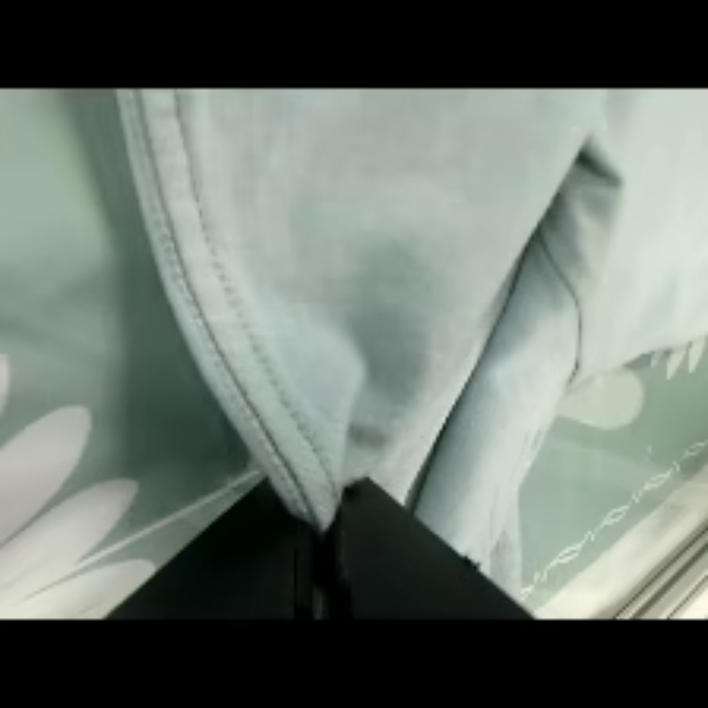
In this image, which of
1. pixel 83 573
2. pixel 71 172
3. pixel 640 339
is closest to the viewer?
pixel 71 172

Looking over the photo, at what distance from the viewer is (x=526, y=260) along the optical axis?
21.2 cm

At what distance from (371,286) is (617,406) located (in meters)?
0.155

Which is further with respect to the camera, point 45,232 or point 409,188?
point 409,188

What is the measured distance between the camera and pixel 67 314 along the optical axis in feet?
0.410

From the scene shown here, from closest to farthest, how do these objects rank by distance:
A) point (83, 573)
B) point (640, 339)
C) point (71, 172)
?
point (71, 172) < point (83, 573) < point (640, 339)

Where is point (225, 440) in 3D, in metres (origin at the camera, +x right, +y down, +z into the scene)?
(-0.022, 0.016, 0.158)

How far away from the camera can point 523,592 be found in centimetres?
28.4

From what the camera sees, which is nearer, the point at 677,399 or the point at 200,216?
the point at 200,216

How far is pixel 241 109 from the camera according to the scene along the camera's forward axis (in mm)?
132

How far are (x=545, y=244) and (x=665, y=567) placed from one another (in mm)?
245

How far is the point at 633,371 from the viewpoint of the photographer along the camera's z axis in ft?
0.920

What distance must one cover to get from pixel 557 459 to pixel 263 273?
15.9 cm

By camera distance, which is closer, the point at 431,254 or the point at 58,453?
the point at 58,453

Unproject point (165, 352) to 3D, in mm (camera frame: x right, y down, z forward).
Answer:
(-30, -3, 140)

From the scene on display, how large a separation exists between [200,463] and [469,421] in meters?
0.080

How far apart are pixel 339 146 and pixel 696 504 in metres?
0.325

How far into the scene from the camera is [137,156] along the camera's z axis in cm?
12.1

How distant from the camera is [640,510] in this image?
13.29 inches

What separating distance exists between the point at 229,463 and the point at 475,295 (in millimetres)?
75

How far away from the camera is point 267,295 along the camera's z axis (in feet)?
0.482

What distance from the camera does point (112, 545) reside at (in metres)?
0.149

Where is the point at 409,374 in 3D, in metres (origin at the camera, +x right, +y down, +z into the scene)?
(0.019, 0.002, 0.180)
